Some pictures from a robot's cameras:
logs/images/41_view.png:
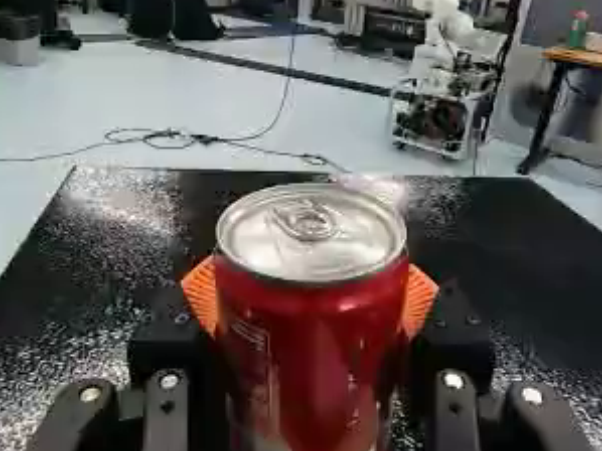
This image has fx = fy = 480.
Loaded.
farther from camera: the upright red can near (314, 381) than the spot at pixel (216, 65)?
No

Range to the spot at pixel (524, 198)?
About 0.48 metres

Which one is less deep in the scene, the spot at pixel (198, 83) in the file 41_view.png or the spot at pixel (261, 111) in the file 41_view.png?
The spot at pixel (261, 111) in the file 41_view.png

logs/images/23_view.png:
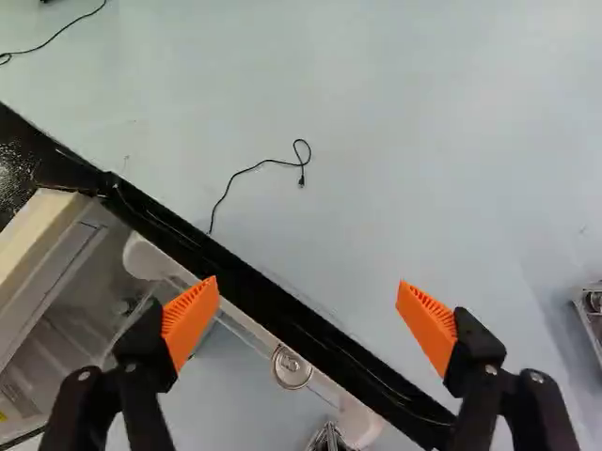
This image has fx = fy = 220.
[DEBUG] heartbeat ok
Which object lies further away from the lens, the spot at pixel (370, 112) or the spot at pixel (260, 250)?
The spot at pixel (370, 112)

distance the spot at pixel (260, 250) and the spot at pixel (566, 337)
About 1.41 metres

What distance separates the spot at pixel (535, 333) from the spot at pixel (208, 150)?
About 1.80 metres

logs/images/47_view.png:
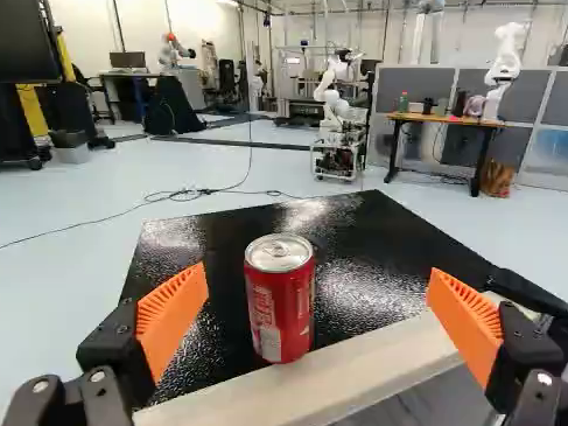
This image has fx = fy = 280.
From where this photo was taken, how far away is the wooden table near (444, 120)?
About 2.56 metres

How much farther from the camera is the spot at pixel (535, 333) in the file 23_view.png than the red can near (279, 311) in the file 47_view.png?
0.70 metres

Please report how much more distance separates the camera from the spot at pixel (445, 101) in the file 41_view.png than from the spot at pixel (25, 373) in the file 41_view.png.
About 2.53 metres

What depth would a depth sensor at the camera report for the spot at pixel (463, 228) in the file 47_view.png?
About 2.06 metres

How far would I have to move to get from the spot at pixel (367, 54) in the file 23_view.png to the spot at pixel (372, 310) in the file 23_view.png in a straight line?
About 1.54 metres

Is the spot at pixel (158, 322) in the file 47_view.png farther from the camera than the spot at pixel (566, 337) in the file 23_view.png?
No

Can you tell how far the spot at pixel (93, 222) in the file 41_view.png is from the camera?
About 0.39 metres

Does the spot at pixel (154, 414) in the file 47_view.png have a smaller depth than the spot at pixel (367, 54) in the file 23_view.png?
Yes

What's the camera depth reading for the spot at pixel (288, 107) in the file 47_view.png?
About 6.30 metres

